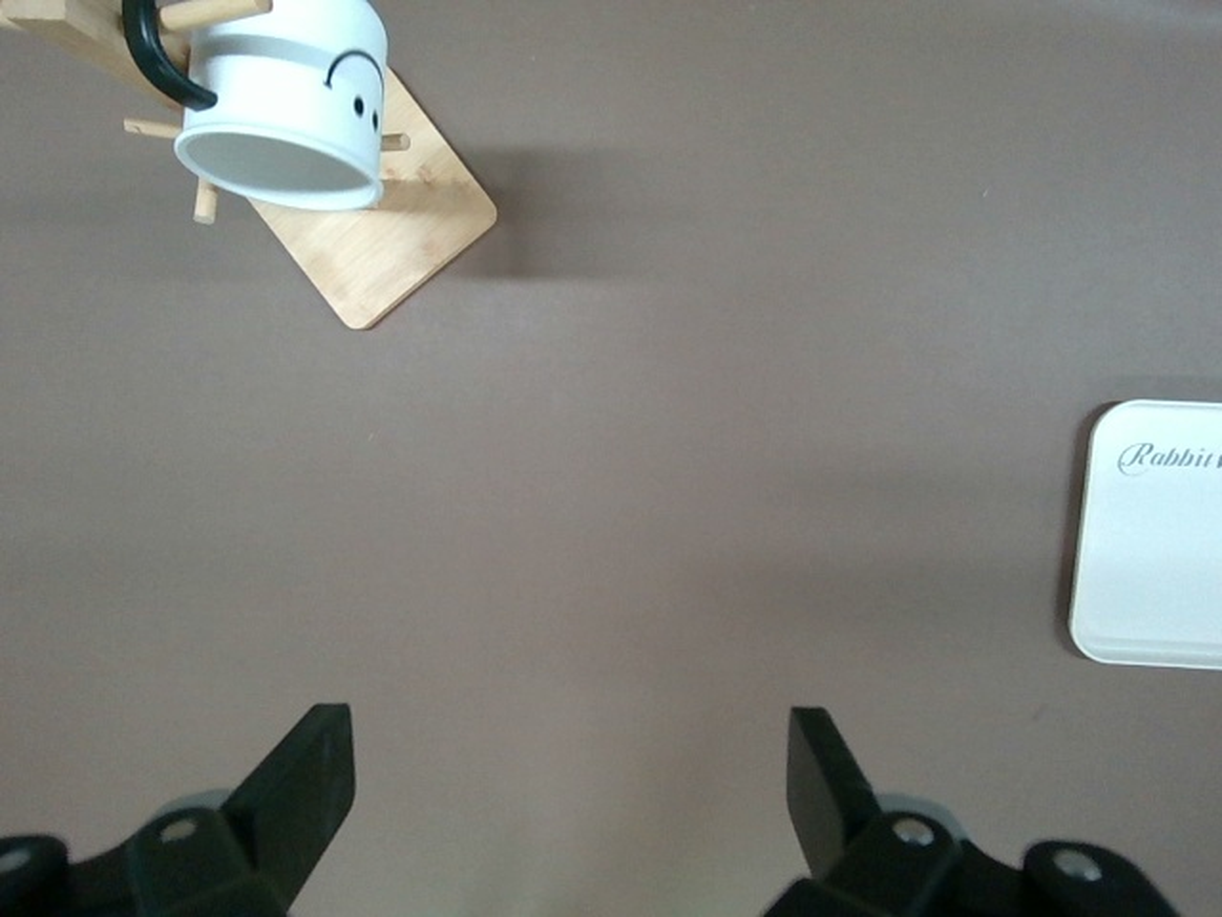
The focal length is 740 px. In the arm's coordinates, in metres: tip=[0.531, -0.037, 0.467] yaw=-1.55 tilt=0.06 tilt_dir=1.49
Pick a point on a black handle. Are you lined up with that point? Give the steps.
Black handle: at (142, 33)
Where the gripper would land: (639, 493)
Gap right in the picture ≈ -0.186 m
Gap up in the picture ≈ 0.228 m
Picture right, in the arm's axes = (cos(yaw), sin(yaw)) = (cos(-1.55), sin(-1.55)) = (0.021, -1.000)
Picture up, in the arm's axes = (-sin(yaw), cos(yaw)) = (1.000, 0.021)
Move = gap right × picture right + gap up × picture up = -0.186 × (0.021, -1.000) + 0.228 × (1.000, 0.021) = (0.224, 0.191) m
Target = tip + move = (0.531, -0.037) + (0.224, 0.191) = (0.755, 0.154) m
Length of the move = √(0.224² + 0.191²) = 0.294 m
Lined up (within 0.02 m)? 0.294 ≥ 0.02, so no
